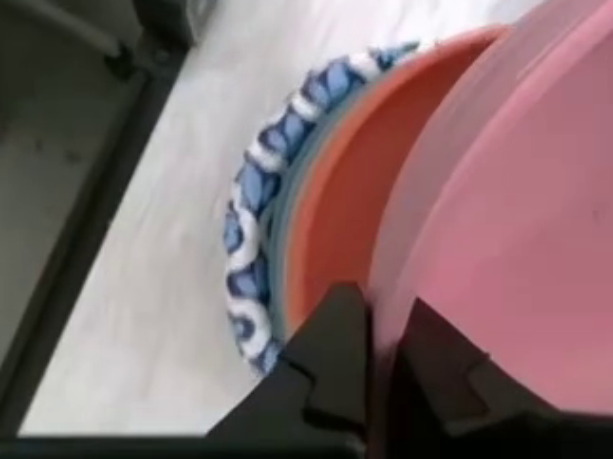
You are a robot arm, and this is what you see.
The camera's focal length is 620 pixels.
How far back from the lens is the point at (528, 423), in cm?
4.5 cm
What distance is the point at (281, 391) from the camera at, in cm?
6.7 cm
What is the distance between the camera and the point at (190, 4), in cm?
25.7 cm
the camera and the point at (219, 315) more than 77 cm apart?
No
